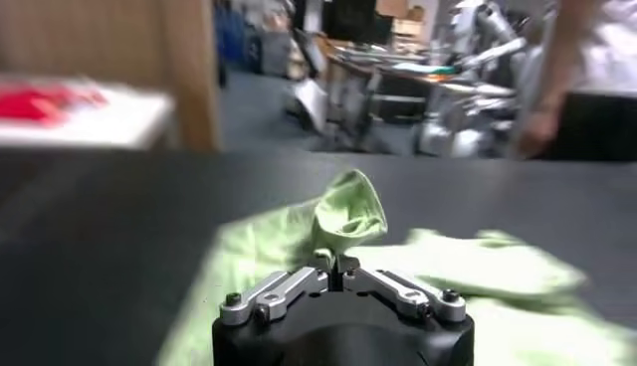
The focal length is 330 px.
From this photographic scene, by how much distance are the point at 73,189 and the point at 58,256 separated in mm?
156

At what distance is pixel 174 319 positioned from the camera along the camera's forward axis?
0.923 ft

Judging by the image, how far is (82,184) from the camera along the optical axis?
46.9 centimetres

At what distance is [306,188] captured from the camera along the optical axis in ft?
1.714

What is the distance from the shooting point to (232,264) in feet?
1.114

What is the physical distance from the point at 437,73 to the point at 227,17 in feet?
21.023

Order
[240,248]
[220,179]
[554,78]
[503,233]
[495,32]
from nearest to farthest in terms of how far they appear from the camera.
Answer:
[240,248]
[503,233]
[220,179]
[554,78]
[495,32]

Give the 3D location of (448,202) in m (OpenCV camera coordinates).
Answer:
(0.207, 0.029, 0.525)

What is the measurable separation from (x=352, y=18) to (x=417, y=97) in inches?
80.13

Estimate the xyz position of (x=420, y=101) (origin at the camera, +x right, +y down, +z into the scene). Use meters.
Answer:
(1.205, -0.987, 3.906)

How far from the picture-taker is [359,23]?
6.890 ft

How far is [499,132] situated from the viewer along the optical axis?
3.127m

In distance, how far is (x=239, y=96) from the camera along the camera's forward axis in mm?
4514

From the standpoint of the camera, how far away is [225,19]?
22.743 feet

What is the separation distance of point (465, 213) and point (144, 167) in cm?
51.6

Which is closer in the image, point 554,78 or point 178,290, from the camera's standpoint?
point 178,290

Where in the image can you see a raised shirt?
(348, 215)

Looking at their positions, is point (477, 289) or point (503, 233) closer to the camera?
point (477, 289)
